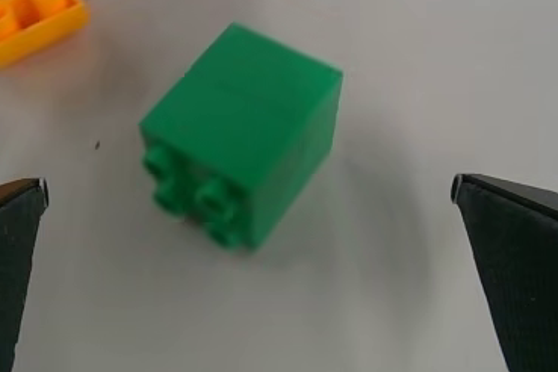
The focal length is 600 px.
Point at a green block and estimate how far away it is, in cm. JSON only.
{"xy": [238, 135], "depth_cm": 12.9}
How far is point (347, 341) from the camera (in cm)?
13.3
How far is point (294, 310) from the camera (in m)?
0.137
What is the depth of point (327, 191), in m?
0.154
